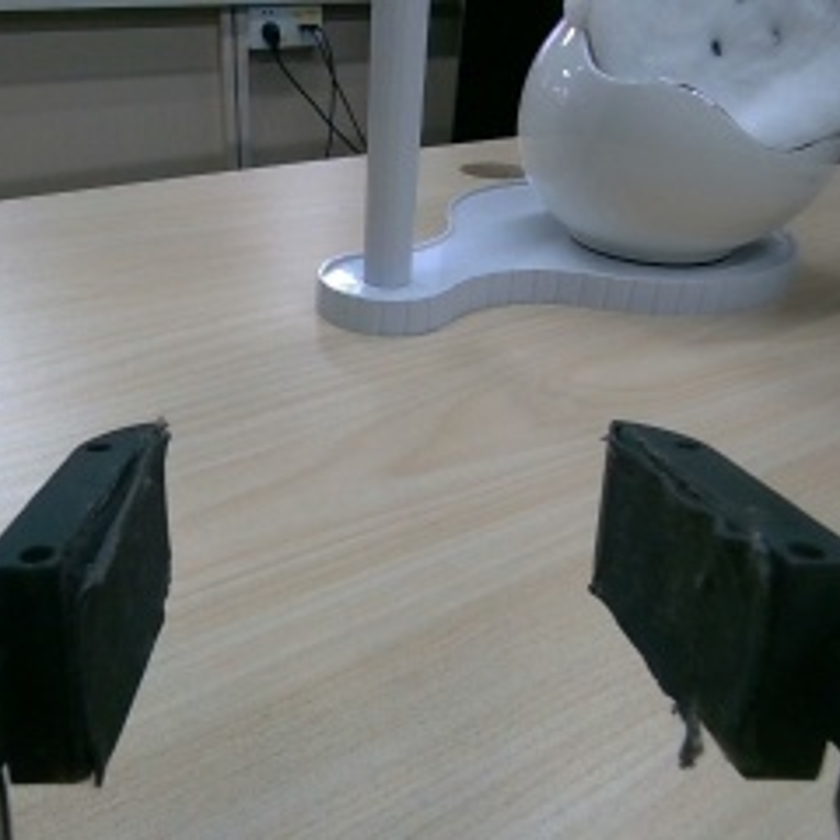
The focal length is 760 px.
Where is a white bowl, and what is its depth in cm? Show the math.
Location: (652, 176)
Endpoints: (524, 112), (786, 222)
Apparent size = √((786 − 524)² + (222 − 112)²) = 284 px
Actual size ≈ 11.6 cm
Depth = focal length × actual size ÷ apparent size = 760 × 11.6 ÷ 284 = 31.0 cm
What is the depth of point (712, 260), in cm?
33.3
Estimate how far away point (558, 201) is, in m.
0.331
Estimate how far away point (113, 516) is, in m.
0.080
